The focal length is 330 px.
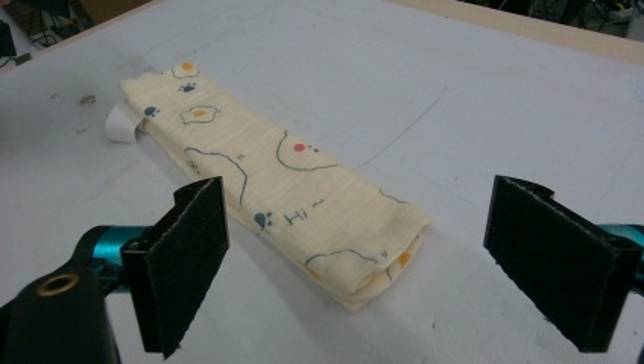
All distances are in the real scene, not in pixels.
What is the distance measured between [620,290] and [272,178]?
17.6 cm

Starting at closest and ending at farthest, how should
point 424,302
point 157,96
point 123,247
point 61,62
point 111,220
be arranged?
point 123,247, point 424,302, point 111,220, point 157,96, point 61,62

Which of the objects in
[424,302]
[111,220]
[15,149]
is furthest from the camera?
[15,149]

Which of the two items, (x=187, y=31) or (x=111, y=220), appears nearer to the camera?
(x=111, y=220)

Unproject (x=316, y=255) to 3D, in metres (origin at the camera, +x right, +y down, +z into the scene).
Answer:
(-0.002, 0.037, 0.168)

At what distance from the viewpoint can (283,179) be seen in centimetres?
21.3

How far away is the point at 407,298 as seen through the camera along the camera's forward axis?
0.579 ft

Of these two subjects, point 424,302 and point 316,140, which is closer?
point 424,302

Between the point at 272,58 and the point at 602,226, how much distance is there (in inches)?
12.91

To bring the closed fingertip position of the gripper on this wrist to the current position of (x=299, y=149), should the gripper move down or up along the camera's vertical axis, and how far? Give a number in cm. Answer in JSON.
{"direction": "up", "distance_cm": 3.1}

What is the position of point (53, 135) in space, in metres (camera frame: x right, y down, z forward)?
(-0.258, -0.046, 0.316)

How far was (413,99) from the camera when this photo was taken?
278 millimetres

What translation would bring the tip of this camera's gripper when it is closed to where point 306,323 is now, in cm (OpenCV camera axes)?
(-1.7, 6.7, 6.2)

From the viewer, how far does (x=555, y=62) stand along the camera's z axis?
0.285 metres

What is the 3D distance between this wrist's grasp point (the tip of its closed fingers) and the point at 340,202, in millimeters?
86

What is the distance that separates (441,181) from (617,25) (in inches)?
62.88

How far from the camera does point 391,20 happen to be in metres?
0.358

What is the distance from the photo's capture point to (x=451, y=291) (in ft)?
0.575

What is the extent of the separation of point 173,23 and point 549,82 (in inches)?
17.58

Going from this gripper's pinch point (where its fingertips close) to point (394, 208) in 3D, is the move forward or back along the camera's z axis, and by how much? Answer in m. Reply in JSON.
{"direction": "forward", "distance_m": 0.079}

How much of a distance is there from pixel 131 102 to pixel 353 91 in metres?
0.192

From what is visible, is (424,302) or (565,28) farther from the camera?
(565,28)

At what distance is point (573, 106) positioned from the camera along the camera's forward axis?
0.250 metres

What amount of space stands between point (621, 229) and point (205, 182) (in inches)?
3.99

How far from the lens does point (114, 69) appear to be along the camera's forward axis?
1.268ft

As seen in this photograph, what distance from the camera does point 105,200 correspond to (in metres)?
0.250

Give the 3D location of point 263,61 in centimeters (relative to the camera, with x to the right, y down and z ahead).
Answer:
(-6.0, -12.8, 34.6)
